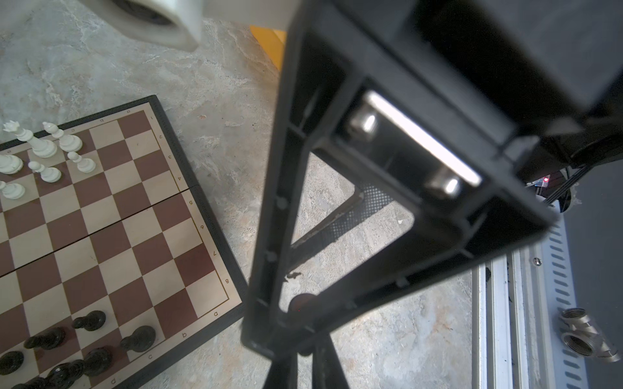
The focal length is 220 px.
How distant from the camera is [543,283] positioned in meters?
0.282

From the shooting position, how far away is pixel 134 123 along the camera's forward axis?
0.904ft

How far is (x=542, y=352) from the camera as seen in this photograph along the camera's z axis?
25.5 cm

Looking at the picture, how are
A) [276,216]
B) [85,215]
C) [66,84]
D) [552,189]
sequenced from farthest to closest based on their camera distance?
[552,189]
[66,84]
[85,215]
[276,216]

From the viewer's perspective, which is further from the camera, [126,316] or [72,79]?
[72,79]

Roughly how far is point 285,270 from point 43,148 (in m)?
0.340

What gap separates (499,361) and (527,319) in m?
0.065

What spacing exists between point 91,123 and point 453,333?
0.498 metres

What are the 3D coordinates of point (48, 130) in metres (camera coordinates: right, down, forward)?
(-0.263, -0.077, 0.227)

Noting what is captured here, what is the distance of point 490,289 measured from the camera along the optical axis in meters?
0.277

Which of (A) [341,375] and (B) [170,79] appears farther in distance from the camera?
(B) [170,79]

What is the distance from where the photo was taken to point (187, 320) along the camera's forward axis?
0.694 ft

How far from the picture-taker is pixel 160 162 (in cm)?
26.2

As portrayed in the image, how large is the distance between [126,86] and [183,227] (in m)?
0.228

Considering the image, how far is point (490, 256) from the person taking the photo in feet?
0.165

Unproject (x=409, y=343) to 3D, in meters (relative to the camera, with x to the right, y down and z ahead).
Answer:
(0.123, 0.144, 0.244)

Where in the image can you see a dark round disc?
(302,303)

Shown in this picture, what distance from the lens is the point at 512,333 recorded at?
260 mm
